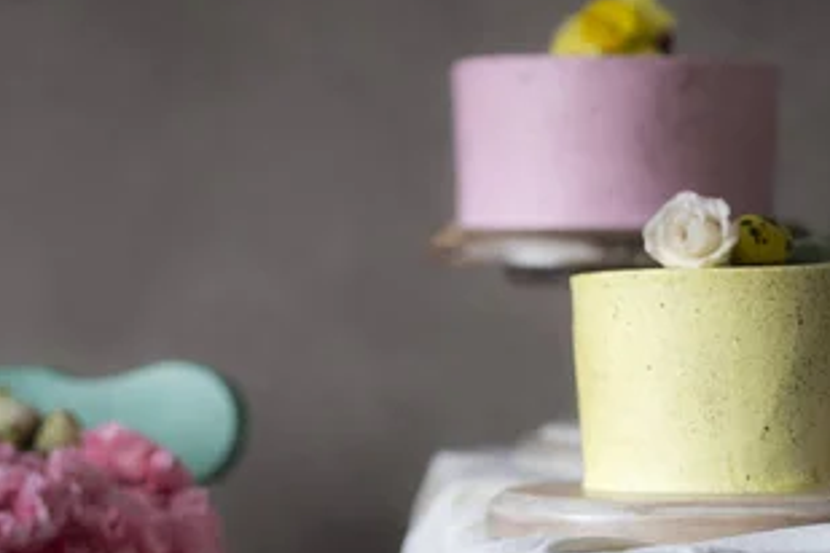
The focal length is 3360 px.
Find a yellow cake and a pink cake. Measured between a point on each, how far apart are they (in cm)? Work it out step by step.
Yellow cake: at (734, 374), depth ~ 160.2 cm
Pink cake: at (608, 138), depth ~ 198.7 cm
Offset in the image plane ~ 15.8 cm
Depth offset = 198.7 - 160.2 = 38.5 cm
Total distance = sqrt(offset in the image plane**2 + depth offset**2) = sqrt(15.8**2 + 38.5**2) = 41.6 cm
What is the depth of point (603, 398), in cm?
164.5
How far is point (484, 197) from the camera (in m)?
2.042
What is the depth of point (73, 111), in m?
2.407
